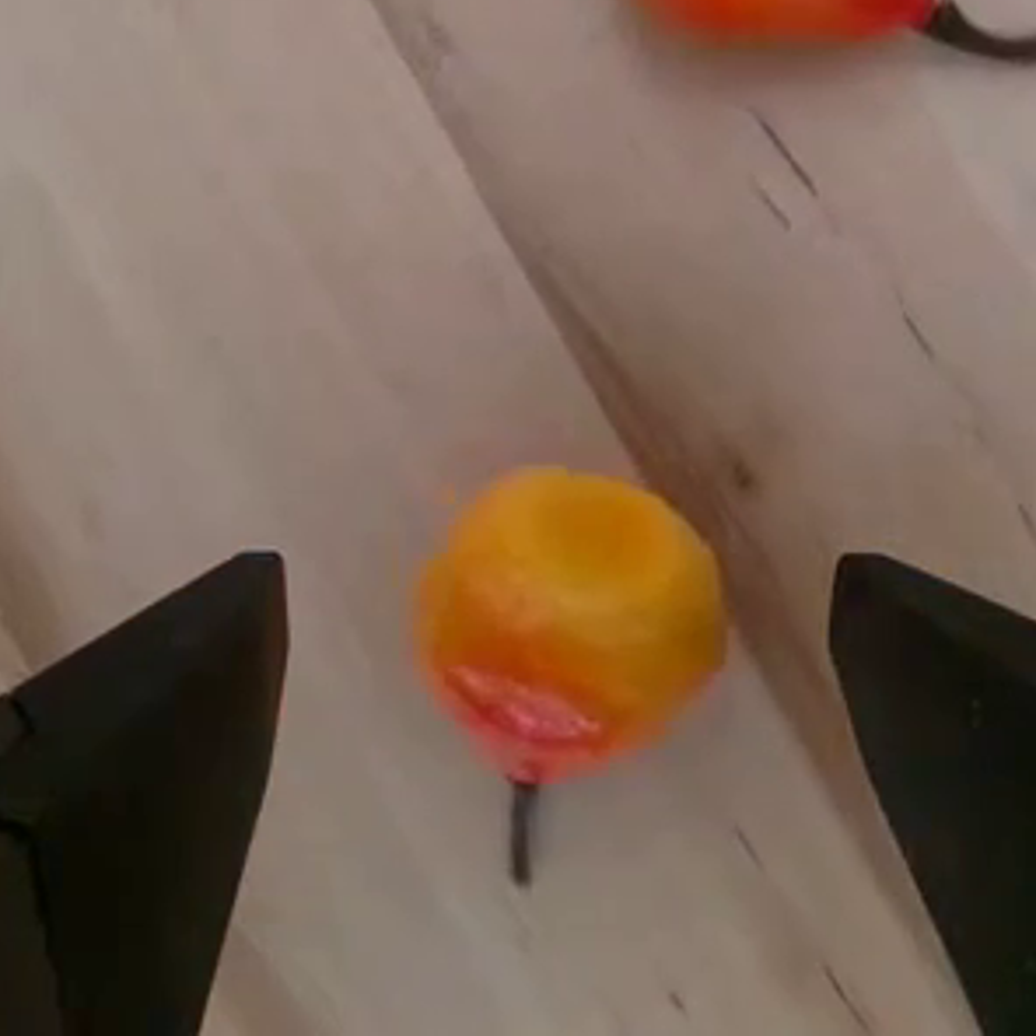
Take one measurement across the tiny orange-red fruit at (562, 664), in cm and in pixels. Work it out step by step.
Real size ≈ 2.7 cm
Edge pixels: (438, 553), (646, 740)
Size in pixels = sqrt((646 - 438)^2 + (740 - 553)^2) = 280 px
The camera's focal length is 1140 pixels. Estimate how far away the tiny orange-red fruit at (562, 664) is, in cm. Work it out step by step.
Distance from the camera = focal length * real size / size in pixels = 1140 * 2.7 / 280 = 11.0 cm
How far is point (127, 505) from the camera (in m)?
0.137
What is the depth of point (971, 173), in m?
0.120
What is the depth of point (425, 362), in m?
0.130
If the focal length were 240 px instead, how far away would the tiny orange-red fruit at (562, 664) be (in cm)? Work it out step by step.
Distance from the camera = focal length * real size / size in pixels = 240 * 2.7 / 280 = 2.3 cm
